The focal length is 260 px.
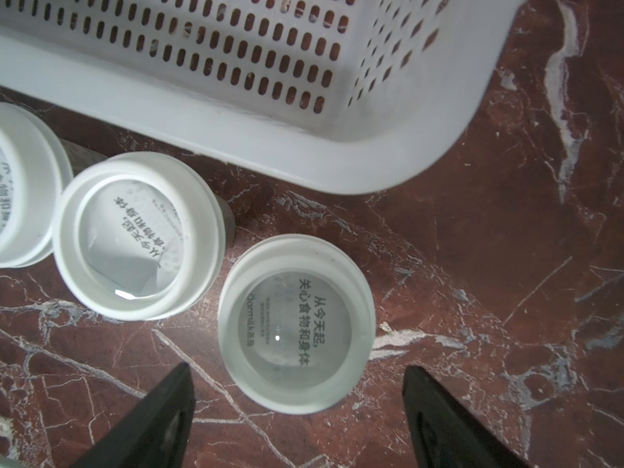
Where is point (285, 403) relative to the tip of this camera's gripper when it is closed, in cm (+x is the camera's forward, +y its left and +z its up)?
(1.6, 0.6, -1.8)

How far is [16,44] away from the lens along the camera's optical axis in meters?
0.07

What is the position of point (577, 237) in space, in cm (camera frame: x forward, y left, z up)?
(18.5, -17.4, -0.2)

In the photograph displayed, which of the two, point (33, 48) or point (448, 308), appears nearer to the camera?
point (33, 48)

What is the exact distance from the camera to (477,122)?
0.582ft

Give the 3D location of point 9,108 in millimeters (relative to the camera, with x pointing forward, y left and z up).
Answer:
(110, 138, 53)

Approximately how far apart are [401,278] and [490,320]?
0.07 m

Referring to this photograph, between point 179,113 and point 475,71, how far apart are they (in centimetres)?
8.4

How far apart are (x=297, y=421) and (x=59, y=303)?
20.0cm

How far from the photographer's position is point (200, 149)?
76 millimetres

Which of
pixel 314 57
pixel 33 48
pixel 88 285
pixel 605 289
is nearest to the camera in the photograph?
pixel 33 48

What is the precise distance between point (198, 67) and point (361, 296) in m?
0.17

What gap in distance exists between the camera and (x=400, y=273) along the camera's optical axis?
0.19 meters

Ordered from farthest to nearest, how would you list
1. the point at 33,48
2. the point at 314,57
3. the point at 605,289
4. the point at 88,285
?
1. the point at 605,289
2. the point at 314,57
3. the point at 88,285
4. the point at 33,48

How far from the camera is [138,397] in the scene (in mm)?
197

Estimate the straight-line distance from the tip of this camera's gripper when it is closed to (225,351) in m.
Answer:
0.03

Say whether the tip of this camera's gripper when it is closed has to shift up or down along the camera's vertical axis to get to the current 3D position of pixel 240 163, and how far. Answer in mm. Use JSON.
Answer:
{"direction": "up", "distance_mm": 69}

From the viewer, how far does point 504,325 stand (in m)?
0.19

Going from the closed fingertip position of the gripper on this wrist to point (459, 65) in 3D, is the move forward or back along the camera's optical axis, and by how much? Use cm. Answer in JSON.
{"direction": "back", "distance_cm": 2.0}

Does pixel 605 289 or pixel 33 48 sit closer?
pixel 33 48

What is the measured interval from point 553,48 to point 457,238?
12.4 cm

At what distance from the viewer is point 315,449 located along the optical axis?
0.20m

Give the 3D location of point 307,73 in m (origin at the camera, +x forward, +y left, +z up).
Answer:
(0.168, 0.004, 0.097)

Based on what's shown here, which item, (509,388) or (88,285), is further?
(509,388)

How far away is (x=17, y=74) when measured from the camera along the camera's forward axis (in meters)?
0.07

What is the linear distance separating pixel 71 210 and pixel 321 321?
11.7 centimetres

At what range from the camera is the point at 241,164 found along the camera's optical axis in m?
0.08
